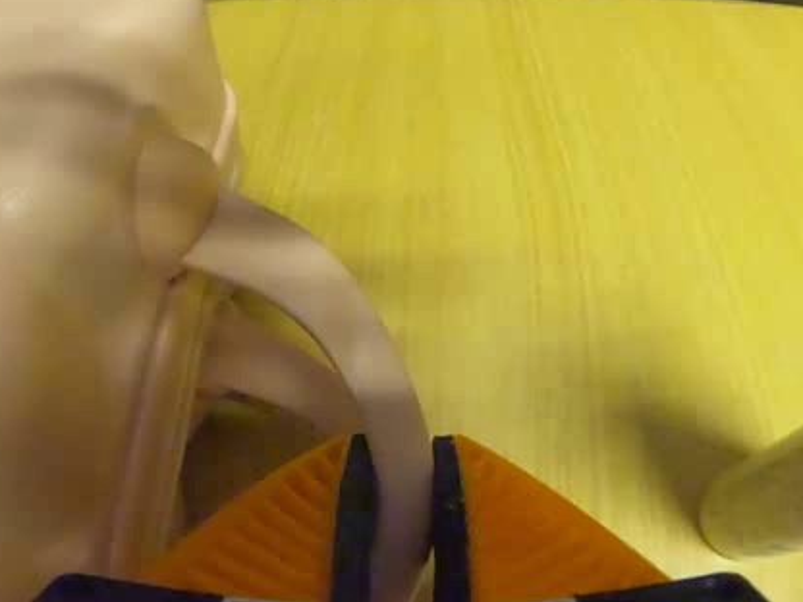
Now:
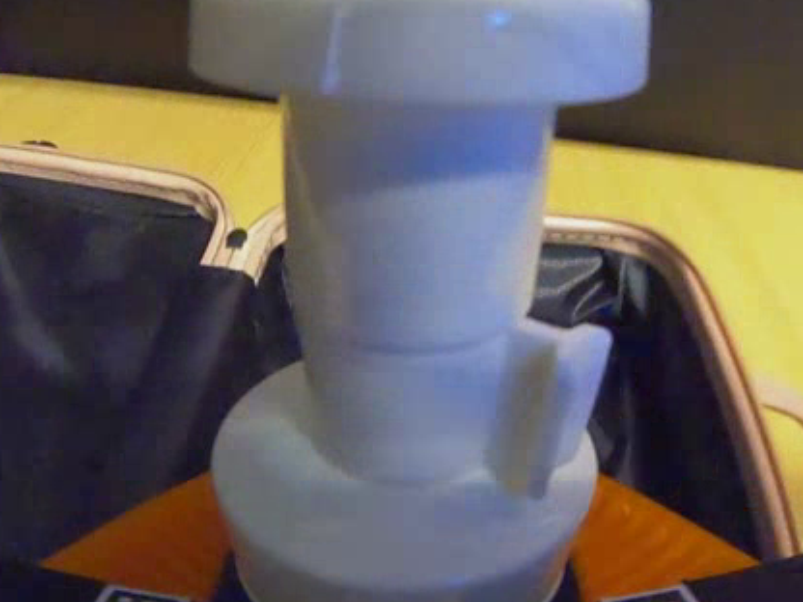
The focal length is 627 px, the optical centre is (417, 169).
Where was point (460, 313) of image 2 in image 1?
moved
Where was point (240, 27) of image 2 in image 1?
moved
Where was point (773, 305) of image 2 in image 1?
[555, 199]
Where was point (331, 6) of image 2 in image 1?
moved
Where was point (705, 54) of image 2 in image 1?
out of view
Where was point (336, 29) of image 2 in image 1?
moved
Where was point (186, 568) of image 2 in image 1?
on the gripper
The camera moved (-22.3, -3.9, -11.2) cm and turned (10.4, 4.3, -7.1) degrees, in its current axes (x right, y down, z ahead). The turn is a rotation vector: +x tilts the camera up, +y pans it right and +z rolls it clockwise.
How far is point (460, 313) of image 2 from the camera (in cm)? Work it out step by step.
In image 1: it moved, so can't triangulate
Depth ≈ 6.3 cm
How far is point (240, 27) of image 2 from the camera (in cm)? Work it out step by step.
In image 1: it moved, so can't triangulate
Depth ≈ 5.2 cm
